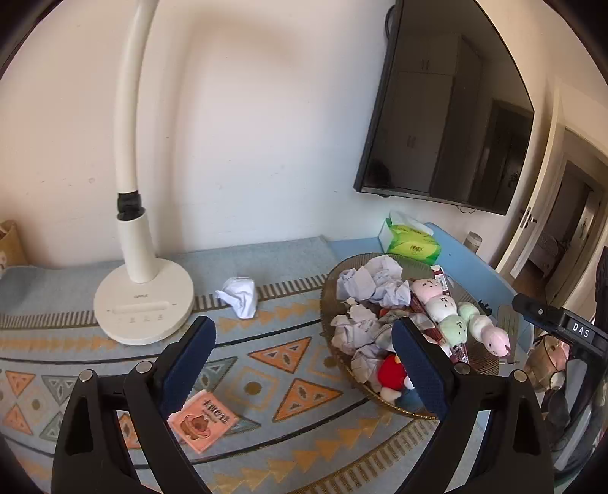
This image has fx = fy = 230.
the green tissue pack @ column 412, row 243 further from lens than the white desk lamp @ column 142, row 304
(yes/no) Yes
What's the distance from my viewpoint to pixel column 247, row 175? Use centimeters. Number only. 34.9
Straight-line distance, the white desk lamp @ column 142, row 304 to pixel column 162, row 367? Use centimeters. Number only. 24.5
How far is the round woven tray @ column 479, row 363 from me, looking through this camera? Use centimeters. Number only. 22.2
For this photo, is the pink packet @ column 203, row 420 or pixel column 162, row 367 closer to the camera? pixel column 162, row 367
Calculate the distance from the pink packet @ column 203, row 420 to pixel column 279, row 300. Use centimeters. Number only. 20.5
